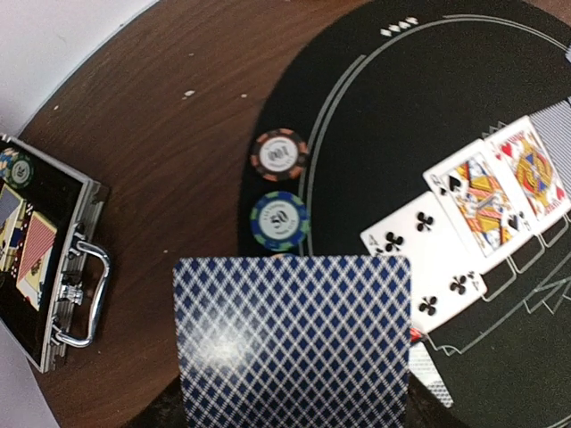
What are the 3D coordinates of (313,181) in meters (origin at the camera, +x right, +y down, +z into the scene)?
(0.015, -0.029, 0.213)

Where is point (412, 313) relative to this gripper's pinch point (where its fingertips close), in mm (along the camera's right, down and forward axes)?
(82, 10, 97)

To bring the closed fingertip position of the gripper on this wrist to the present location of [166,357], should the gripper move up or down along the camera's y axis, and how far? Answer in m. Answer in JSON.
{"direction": "down", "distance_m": 0.059}

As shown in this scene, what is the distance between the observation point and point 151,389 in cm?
21.7

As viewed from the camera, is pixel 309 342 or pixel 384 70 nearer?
pixel 309 342

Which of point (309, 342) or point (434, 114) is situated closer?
point (309, 342)

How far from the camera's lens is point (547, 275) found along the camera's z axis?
174 millimetres

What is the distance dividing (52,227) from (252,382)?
0.277 metres

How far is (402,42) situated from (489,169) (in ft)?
0.428

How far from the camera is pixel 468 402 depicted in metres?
0.173

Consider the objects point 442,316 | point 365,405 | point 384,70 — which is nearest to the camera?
point 365,405

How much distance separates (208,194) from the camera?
0.229 meters

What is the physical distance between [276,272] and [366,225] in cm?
14.4

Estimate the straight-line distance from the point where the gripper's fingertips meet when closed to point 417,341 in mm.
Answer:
131

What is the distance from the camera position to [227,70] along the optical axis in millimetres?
242

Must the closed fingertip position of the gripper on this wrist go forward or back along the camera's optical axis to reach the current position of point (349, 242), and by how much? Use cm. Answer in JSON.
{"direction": "forward", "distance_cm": 11.1}

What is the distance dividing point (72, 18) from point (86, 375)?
0.417m

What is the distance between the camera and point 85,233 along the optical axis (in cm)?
22.9

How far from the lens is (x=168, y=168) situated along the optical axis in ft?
0.782

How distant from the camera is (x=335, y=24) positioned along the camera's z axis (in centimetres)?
22.9

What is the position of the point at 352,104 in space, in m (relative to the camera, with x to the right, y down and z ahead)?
(0.046, -0.091, 0.216)

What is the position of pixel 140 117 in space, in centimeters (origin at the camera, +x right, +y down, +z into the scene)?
(-14.7, -10.2, 25.2)

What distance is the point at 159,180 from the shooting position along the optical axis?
0.782ft

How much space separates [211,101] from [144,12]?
20.0cm

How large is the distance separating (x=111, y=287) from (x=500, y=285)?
32.1 centimetres

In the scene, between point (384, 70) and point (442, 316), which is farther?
point (384, 70)

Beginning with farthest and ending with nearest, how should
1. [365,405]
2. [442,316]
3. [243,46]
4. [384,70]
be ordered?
[243,46] → [384,70] → [442,316] → [365,405]
